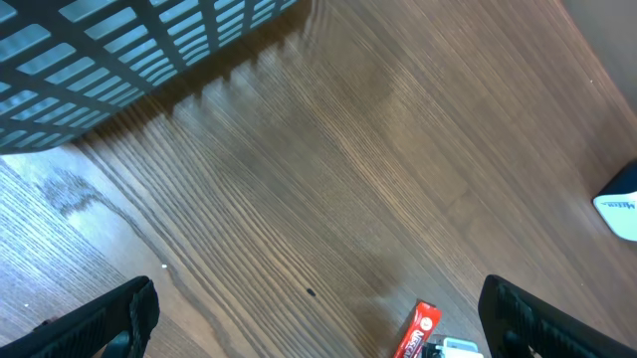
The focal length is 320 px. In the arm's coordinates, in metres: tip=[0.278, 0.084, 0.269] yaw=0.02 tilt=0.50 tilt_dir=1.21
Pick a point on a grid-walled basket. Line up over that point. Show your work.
Grid-walled basket: at (109, 60)
Where the gripper would land: (268, 209)
Gap right in the image ~ -0.108 m
Gap up in the image ~ 0.109 m
Image right, in the arm's axes = (cos(yaw), sin(yaw)) = (cos(0.02), sin(0.02)) = (1.000, 0.020)
Image up, in the arm's axes = (-sin(yaw), cos(yaw)) = (-0.020, 1.000)
Move = gap right * image right + gap up * image up = -0.108 * (1.000, 0.020) + 0.109 * (-0.020, 1.000) = (-0.110, 0.107) m
Target = tip + move = (0.278, 0.084) + (-0.110, 0.107) = (0.168, 0.191) m
Length of the move = sqrt((-0.110)**2 + 0.107**2) = 0.153 m
Lined up already (within 0.02 m)? 0.153 >= 0.02, so no
